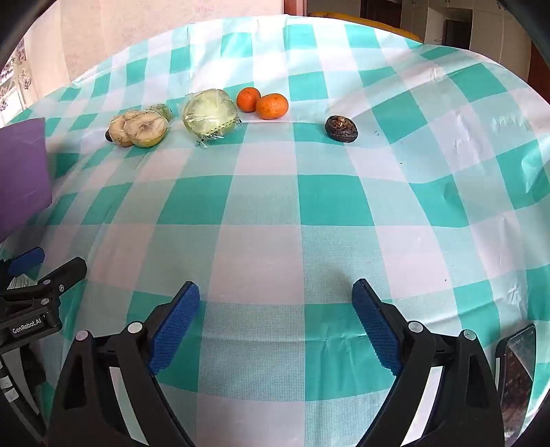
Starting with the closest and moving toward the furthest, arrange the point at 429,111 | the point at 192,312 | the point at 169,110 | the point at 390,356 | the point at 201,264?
the point at 390,356, the point at 192,312, the point at 201,264, the point at 429,111, the point at 169,110

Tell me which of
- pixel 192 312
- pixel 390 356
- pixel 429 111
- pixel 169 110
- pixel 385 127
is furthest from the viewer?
pixel 169 110

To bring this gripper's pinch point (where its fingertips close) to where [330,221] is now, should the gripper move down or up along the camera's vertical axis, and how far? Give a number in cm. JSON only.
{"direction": "up", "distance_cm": 4.1}

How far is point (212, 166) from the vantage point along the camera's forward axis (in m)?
0.196

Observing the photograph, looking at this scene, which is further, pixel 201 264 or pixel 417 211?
pixel 417 211

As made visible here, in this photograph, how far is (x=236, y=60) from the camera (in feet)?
0.909

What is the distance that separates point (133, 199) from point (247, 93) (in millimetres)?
203

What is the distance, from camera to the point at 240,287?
123 mm

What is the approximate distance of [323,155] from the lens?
204 mm

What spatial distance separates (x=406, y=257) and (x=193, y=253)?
15.1cm

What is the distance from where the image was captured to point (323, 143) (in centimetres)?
21.9

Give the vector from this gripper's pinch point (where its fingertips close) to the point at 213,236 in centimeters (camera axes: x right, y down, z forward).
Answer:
(-4.6, -3.1, 1.6)

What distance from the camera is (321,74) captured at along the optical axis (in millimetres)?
264

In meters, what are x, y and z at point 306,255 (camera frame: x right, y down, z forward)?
(0.020, 0.018, 0.135)

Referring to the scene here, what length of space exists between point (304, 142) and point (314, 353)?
0.661ft

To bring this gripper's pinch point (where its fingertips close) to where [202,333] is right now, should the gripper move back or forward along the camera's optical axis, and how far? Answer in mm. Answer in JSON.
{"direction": "back", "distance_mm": 24}

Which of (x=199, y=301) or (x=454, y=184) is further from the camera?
(x=454, y=184)

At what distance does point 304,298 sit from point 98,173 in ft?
0.997

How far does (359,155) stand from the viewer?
206mm

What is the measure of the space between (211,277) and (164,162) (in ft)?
0.510

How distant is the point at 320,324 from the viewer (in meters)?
0.108

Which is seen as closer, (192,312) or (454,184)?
(192,312)

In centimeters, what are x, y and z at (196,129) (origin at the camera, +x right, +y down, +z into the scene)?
(-8.8, -10.9, 20.4)

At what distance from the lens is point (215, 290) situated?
0.398ft

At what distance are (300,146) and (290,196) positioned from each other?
7.8 centimetres

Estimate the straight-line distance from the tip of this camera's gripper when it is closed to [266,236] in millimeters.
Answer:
35

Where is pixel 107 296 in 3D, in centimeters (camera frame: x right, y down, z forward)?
(-12.5, 5.1, 11.3)
